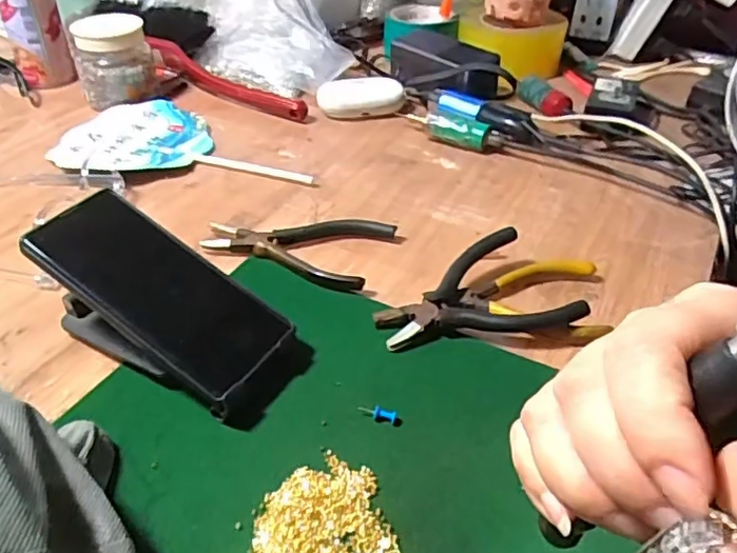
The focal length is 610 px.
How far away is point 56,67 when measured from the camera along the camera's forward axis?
28.21 inches

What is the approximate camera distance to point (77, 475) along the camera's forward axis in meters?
0.270

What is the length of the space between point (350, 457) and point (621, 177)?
0.371 metres

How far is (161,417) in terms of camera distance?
347mm

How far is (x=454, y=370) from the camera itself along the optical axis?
386 mm

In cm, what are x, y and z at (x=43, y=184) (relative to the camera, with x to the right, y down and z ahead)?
(-29.9, -8.4, 54.8)

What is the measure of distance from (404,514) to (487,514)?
0.137 feet

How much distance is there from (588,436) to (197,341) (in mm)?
253

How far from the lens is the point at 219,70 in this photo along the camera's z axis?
28.86 inches

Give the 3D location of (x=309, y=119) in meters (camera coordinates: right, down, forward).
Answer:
(-0.063, -0.166, 0.655)

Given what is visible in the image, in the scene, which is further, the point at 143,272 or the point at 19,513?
the point at 143,272

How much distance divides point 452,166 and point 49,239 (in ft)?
1.254

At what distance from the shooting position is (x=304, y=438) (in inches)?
13.42

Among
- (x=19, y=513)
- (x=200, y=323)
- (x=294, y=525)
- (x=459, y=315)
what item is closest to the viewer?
(x=19, y=513)

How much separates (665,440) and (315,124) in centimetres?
56.1

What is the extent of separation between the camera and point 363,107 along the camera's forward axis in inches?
25.34

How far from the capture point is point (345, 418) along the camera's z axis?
35.2 centimetres

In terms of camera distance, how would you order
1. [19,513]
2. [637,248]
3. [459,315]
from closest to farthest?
1. [19,513]
2. [459,315]
3. [637,248]

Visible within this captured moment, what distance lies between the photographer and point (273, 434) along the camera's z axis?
342 millimetres

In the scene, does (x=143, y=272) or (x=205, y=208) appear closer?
(x=143, y=272)

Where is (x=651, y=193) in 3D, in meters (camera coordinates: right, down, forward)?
(0.238, -0.070, 0.542)

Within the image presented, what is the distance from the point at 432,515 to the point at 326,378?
0.348ft

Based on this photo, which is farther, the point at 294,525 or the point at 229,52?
the point at 229,52
